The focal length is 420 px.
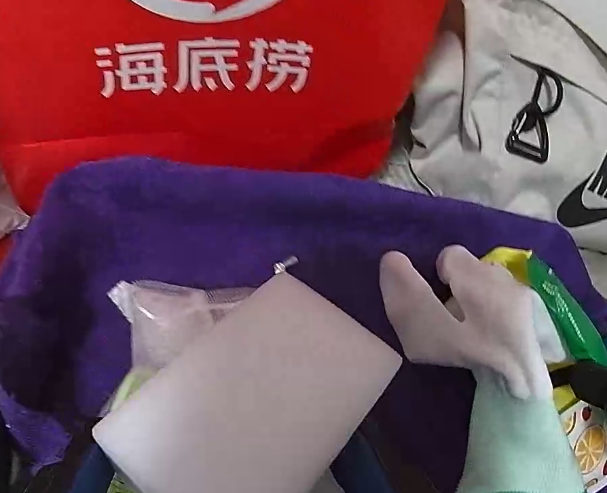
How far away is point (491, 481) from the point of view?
0.504ft

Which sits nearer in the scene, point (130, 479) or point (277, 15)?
point (130, 479)

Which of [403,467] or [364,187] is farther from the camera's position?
[364,187]

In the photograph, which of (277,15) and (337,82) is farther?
(337,82)

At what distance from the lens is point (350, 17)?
0.173 meters

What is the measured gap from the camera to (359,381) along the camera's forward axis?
0.372 ft

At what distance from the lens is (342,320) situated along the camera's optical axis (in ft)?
0.419

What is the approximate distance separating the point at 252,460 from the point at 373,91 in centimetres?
18.6

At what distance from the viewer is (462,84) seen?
247 millimetres

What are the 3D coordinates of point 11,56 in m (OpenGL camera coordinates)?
(-0.121, 0.092, -0.137)

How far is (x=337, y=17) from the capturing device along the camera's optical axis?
17.1 centimetres

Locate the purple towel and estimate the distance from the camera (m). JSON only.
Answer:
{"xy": [238, 227], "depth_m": 0.216}

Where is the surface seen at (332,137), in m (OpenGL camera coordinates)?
(0.017, 0.061, -0.228)

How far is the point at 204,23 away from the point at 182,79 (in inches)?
1.17

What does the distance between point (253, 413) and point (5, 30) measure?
0.587 feet

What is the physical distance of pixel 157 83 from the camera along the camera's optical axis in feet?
0.571

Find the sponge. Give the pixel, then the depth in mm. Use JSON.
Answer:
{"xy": [245, 430], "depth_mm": 93}

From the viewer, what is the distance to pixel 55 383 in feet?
0.452

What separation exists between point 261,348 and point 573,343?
0.504ft
